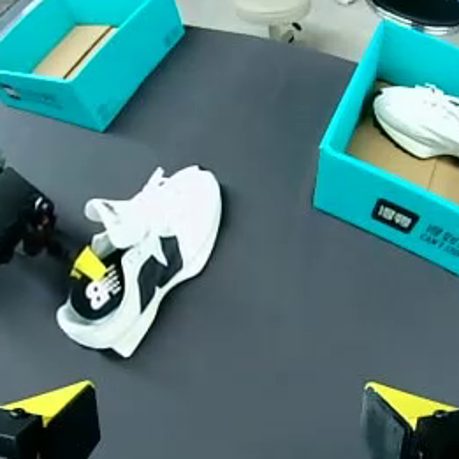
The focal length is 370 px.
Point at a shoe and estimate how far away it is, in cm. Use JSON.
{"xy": [141, 247], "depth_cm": 43.8}
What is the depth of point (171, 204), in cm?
48.0
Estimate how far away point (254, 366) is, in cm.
46.0
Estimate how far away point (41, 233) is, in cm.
39.0
